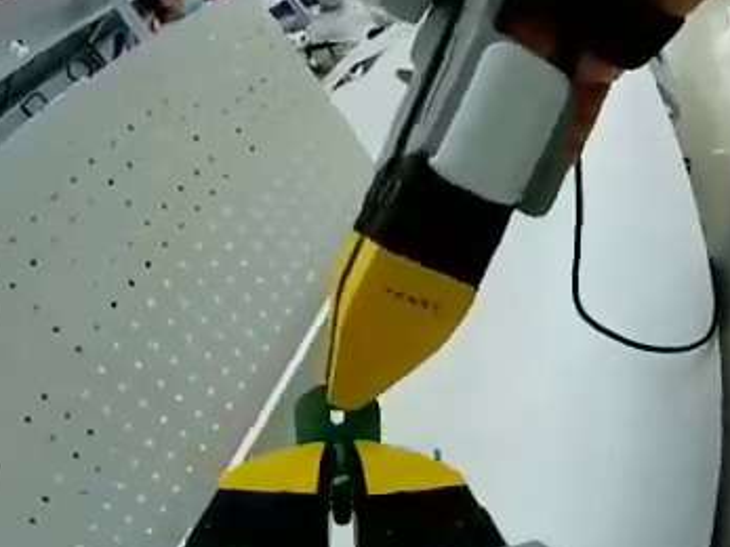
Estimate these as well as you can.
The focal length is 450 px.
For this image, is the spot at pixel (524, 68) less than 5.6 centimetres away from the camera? No
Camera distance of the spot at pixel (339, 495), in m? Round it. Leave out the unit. 0.10
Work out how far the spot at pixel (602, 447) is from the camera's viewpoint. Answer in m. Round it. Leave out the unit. 0.25
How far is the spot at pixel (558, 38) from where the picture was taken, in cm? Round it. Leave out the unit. 8
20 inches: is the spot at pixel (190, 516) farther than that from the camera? No
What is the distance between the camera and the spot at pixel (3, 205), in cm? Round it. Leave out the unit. 26
